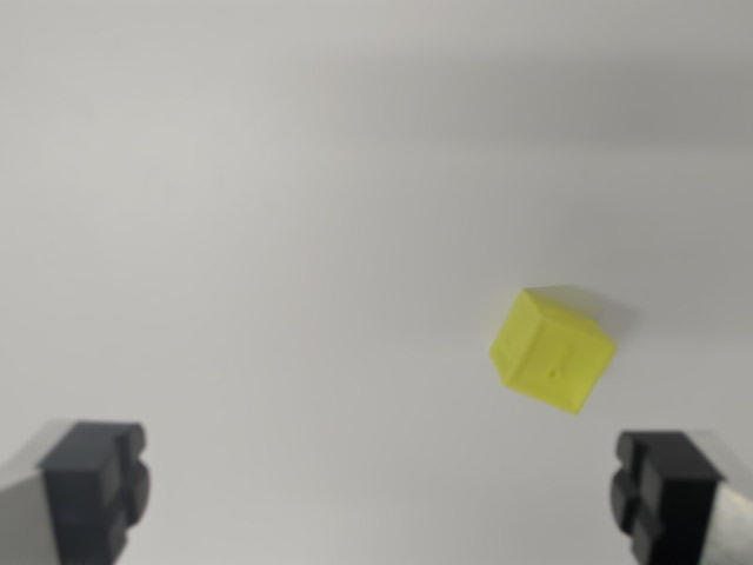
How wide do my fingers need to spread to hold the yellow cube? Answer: 7.1 cm
